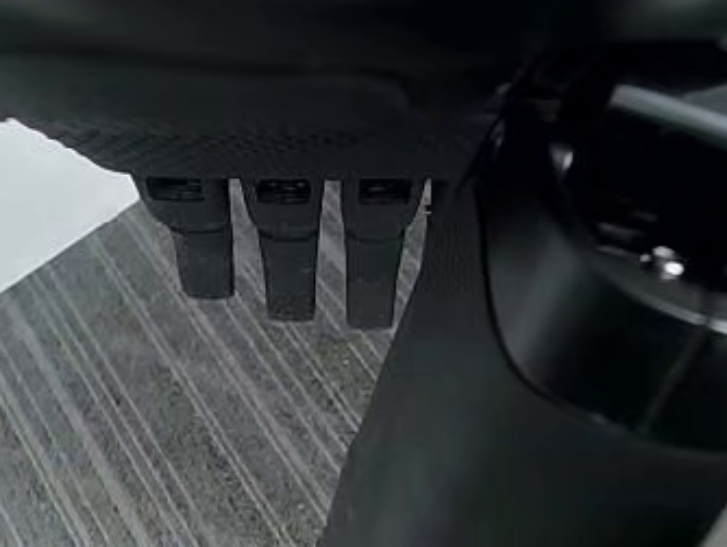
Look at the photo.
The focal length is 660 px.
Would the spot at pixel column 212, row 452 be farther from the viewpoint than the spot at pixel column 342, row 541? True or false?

True.

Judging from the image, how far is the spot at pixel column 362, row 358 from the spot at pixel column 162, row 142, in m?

0.53

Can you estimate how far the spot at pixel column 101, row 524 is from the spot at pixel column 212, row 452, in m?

0.11

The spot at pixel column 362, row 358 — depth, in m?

0.60

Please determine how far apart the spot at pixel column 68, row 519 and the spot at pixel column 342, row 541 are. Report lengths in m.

0.57

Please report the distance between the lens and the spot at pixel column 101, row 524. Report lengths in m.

0.56

